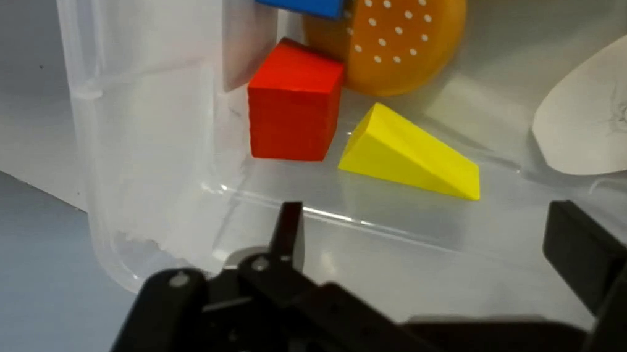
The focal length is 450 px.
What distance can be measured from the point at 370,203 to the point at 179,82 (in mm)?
131

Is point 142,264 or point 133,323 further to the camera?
point 142,264

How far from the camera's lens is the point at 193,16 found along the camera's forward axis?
24.3cm

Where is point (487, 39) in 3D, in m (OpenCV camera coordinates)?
(0.079, -0.063, 0.200)

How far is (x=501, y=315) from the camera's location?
27.8cm

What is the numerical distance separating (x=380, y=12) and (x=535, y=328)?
5.24 inches

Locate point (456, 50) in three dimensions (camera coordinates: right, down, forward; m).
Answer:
(0.067, -0.059, 0.206)

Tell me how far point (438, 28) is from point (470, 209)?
109mm

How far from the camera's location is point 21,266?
1.027 ft

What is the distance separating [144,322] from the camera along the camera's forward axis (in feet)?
0.32

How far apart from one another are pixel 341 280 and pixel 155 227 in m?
0.14

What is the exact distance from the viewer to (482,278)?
0.27 metres

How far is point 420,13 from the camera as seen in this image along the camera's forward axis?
0.582 feet

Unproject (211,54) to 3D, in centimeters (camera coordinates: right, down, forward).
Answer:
(-5.5, -6.7, 25.0)

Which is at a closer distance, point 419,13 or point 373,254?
point 419,13

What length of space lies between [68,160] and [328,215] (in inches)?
7.46

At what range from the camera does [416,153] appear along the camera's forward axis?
19.9 centimetres

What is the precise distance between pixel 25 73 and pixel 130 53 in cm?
8.3

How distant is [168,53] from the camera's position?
0.26m

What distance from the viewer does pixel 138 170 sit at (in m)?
0.31

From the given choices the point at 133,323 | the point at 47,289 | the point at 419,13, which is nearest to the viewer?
the point at 133,323

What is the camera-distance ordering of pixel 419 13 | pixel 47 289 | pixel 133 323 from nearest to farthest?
pixel 133 323, pixel 419 13, pixel 47 289

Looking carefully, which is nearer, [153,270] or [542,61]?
[542,61]
